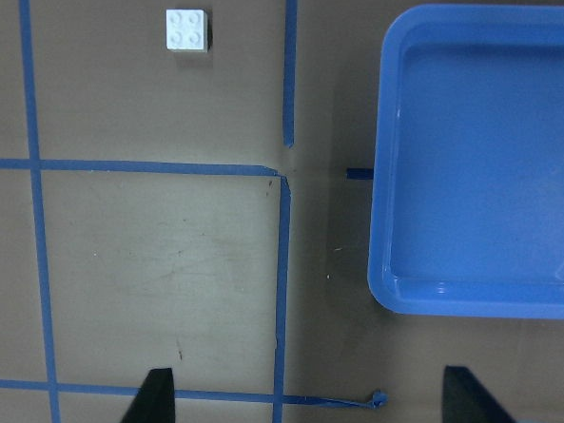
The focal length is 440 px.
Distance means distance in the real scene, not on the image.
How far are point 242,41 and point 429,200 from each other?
0.224 m

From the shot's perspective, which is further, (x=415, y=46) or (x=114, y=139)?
(x=114, y=139)

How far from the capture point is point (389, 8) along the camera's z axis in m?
0.383

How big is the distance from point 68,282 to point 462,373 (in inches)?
16.23

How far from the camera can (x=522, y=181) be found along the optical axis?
40.7 cm

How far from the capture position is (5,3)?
0.393m

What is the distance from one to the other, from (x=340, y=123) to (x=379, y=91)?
4.9cm

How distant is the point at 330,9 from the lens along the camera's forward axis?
386 millimetres

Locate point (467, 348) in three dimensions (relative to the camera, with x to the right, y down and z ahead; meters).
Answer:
(0.186, 0.138, 0.445)

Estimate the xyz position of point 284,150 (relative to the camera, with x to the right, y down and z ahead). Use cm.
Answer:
(0.3, -5.7, 41.1)

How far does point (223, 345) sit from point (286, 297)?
0.085 meters

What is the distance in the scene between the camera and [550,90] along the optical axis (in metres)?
0.391

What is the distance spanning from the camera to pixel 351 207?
420mm

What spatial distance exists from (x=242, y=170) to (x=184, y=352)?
0.200 metres

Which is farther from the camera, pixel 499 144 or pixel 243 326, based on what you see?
pixel 243 326

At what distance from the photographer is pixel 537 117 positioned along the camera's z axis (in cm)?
39.6

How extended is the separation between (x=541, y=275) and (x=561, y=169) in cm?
10.1

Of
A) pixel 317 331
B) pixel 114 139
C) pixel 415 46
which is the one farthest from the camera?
pixel 317 331

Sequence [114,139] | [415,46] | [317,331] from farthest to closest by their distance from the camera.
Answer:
[317,331]
[114,139]
[415,46]

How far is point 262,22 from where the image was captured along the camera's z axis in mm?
390

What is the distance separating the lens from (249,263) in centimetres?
43.5

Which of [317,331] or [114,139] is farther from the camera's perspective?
[317,331]

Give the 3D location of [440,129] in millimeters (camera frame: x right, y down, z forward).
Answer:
(143, -74, 401)
